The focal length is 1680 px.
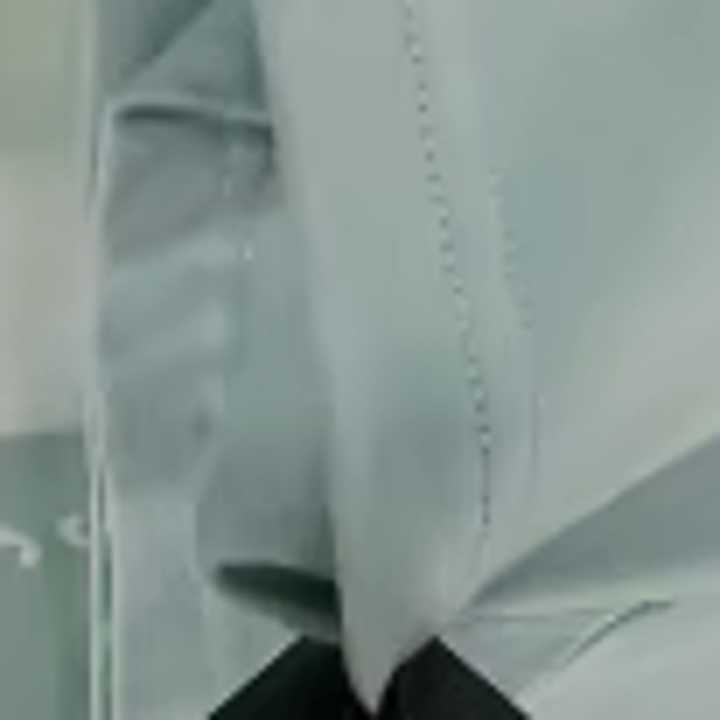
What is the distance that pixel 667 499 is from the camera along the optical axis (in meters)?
0.265

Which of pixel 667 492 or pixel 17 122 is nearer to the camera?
pixel 17 122

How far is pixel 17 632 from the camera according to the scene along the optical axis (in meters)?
0.238

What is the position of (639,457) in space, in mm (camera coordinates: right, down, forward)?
(44, 15, 261)

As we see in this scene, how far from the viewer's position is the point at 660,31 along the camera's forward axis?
0.729 ft

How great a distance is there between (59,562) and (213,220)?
0.182ft

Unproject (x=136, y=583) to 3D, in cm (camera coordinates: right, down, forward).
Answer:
(-3.1, 3.1, 23.3)

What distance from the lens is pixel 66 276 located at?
213 millimetres

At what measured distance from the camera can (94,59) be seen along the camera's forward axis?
200 mm

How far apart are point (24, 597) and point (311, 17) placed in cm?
9.1

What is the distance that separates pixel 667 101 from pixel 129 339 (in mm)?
79

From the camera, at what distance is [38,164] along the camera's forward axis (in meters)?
0.205

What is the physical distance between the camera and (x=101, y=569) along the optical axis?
23.3 cm

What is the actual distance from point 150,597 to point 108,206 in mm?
58

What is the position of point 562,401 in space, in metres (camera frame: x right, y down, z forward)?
(0.030, 0.006, 0.248)

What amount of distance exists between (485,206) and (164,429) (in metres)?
0.052

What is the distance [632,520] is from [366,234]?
0.247ft

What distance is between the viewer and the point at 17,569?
0.233 meters

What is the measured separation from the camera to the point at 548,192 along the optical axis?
0.229m
